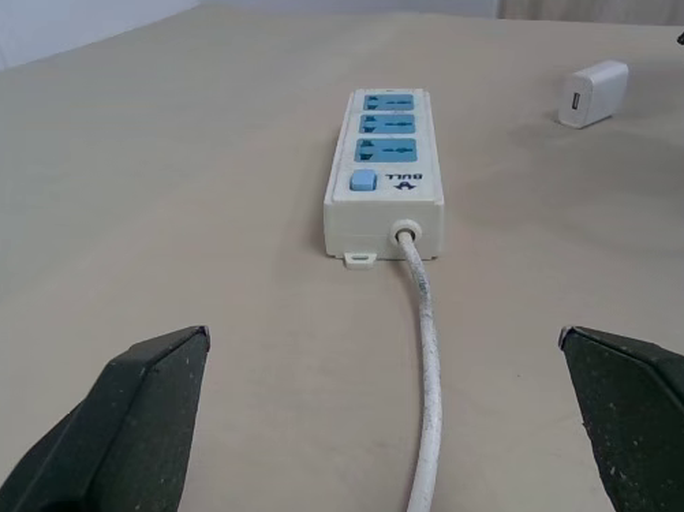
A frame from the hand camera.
Q: From this photo, how wide is the white charger near (594,92), in millimeters?
A: 51
Q: Of the two, the power strip near (384,191) and the white charger near (594,92), which is closest to the camera?
A: power strip
